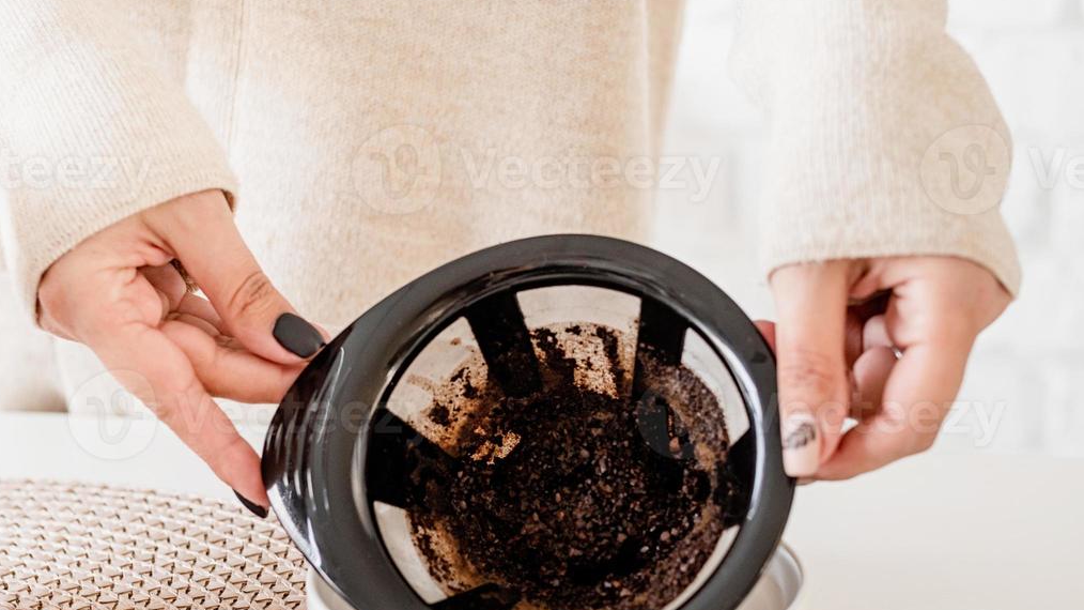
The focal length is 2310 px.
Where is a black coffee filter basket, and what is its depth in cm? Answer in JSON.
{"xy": [489, 338], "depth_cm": 56.4}
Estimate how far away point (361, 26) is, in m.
0.733
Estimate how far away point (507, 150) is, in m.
0.758
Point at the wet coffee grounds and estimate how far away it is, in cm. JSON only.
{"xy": [574, 486], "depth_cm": 56.7}
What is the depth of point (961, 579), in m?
0.627
